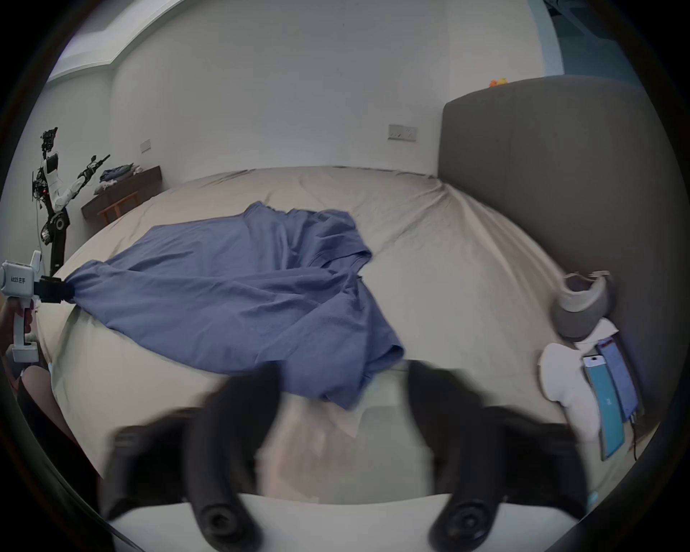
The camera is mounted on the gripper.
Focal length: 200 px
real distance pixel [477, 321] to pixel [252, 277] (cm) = 30.0
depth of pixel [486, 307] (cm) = 23.2
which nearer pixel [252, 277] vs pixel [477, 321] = pixel [477, 321]
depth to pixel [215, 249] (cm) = 33.8
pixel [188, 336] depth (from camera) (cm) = 19.2
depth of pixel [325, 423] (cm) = 13.5
